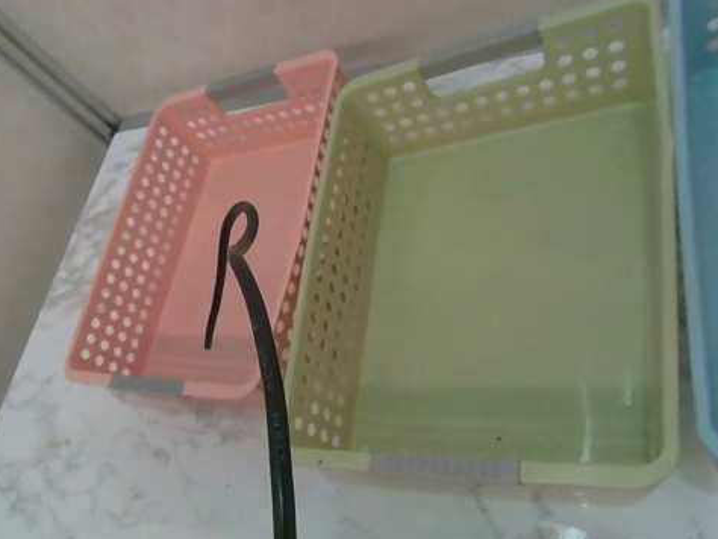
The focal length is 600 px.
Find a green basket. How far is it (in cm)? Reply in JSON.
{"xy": [486, 329], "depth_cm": 40.7}
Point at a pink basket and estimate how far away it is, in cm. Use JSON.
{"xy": [208, 158], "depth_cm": 63.1}
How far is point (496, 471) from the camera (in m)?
0.29
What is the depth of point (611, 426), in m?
0.34
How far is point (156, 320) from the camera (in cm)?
58.7
